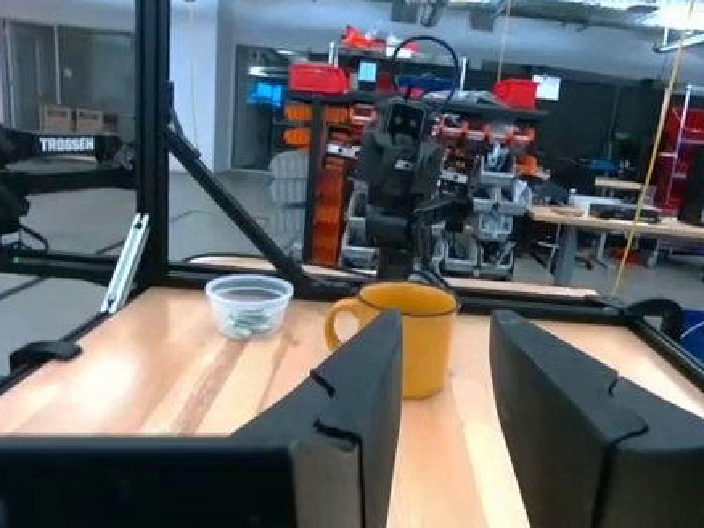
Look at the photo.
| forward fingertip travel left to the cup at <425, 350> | 34.2 cm |
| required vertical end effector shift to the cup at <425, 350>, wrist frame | 22.2 cm down |
